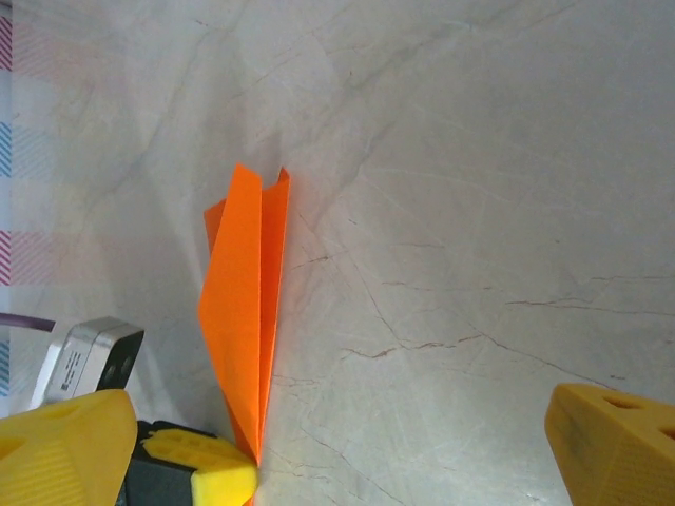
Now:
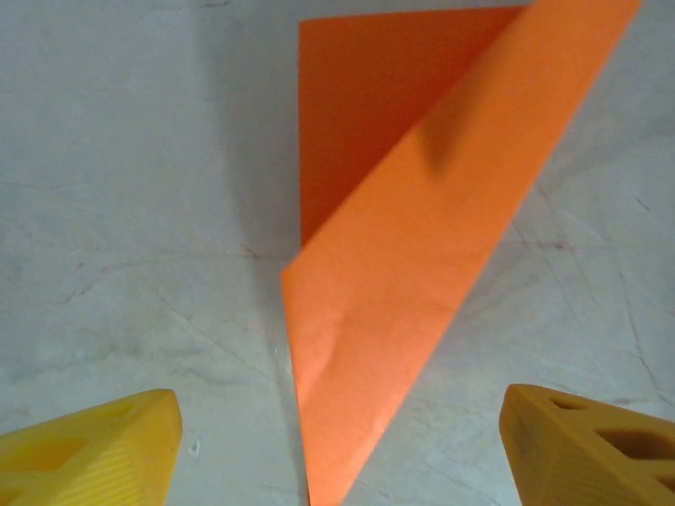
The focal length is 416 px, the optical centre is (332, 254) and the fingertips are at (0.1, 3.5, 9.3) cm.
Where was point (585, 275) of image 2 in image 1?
[341, 271]
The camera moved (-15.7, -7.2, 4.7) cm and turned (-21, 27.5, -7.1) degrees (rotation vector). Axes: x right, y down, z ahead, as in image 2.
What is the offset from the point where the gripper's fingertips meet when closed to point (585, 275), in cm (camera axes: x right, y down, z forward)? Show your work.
In image 1: (341, 271)
Lens distortion: small
Corrected for the turn = (341, 271) rotated by (21, -27.5, 7.1) degrees = (127, 90)
Shift in x = 127 - 585 = -458 px
Pixels from centre = 127 - 332 = -205 px
Depth = (focal length × move right - pixels from centre × move ahead) / shift = (416 × (-15.7) - (-205) × 4.7) / (-458) = (-6531.2 - (-963.5)) / (-458) = -5567.7 / (-458) = 12.2 cm
Right of the camera = (x - centre x) × depth / focal length = (585 - 332) × 12.2 / 416 = 7.4 cm
Down from the camera = (y - centre y) × depth / focal length = (275 - 254) × 12.2 / 416 = 0.6 cm
Offset = (right, down, depth) - fingertips = (7.4, 0.6, 12.2) - (0.1, 3.5, 9.3) = (7.3, -2.9, 2.9) cm
Between the fingers? no
